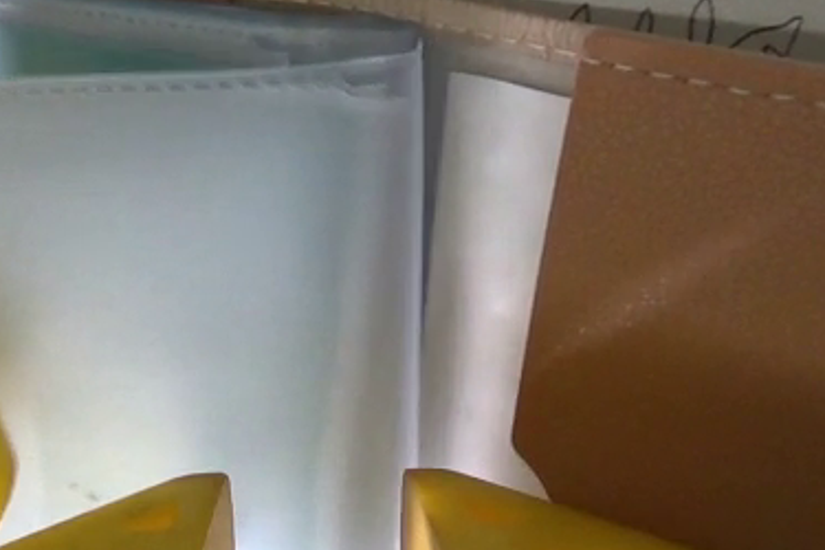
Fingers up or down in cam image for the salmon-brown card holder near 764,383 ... up
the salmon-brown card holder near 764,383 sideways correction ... 3 cm to the right
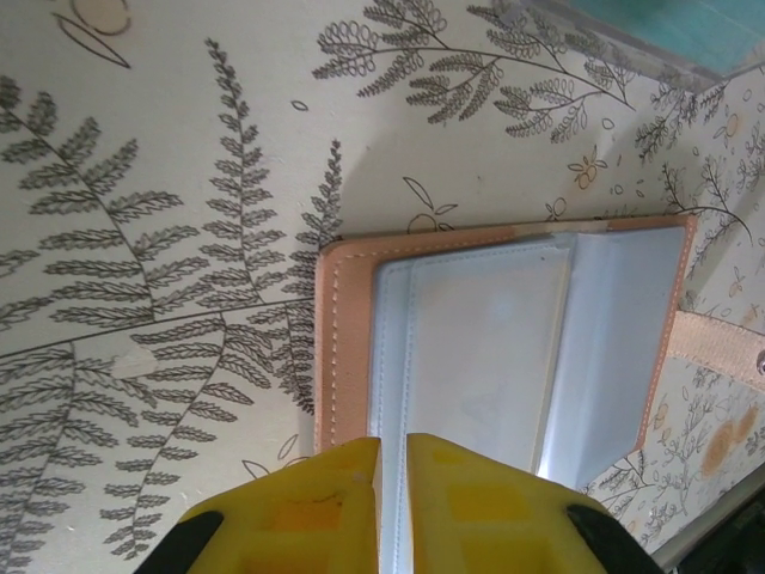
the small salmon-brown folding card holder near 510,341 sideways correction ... 3 cm to the right
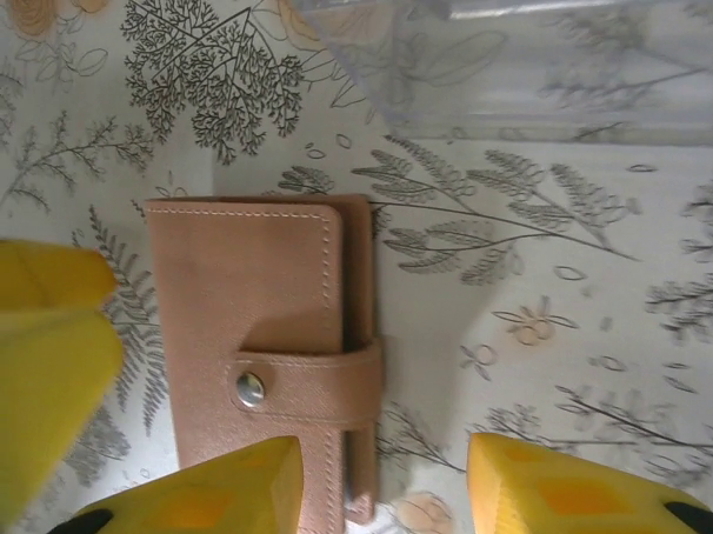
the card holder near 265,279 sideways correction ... 3 cm to the left
